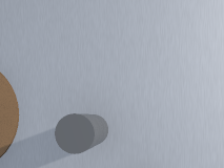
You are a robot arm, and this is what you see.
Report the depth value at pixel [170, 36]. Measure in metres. 0.284
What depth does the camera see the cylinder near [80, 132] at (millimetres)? 213
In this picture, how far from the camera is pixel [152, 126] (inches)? 11.0
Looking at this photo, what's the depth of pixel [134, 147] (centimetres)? 27.9
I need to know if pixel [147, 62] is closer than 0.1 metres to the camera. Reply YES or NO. NO.
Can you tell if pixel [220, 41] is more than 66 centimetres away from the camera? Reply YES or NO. NO.
